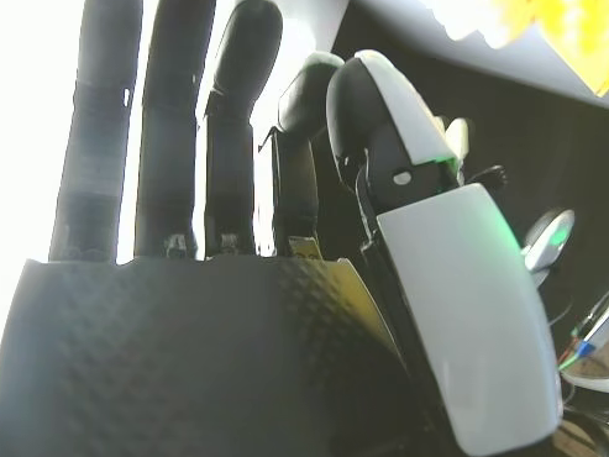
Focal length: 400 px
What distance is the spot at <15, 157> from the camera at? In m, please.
0.358

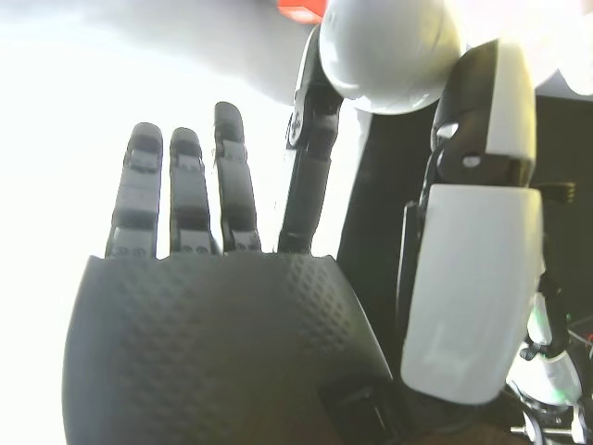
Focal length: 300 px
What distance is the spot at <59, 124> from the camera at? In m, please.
0.244

